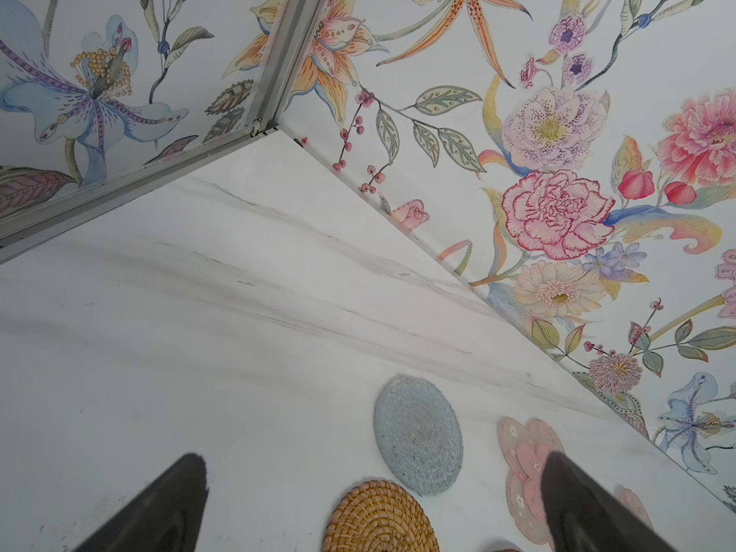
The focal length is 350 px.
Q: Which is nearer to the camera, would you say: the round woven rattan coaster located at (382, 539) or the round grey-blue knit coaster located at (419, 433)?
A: The round woven rattan coaster is closest.
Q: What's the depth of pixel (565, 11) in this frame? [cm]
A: About 40.3 cm from the camera.
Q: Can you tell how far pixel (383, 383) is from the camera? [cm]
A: Estimated at 36.3 cm.
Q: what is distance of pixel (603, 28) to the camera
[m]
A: About 0.399 m from the camera.
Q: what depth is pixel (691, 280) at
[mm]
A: It's 506 mm away.
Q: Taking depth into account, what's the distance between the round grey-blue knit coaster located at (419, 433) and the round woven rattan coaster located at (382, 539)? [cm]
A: Around 9.5 cm.
